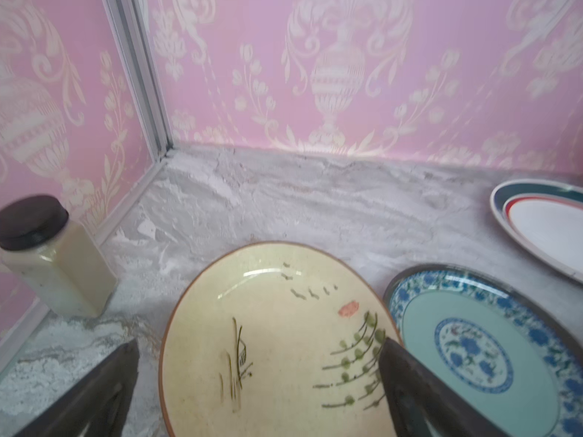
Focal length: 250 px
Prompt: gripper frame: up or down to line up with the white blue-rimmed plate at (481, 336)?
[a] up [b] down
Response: [b]

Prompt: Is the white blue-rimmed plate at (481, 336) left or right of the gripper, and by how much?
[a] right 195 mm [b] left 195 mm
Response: [a]

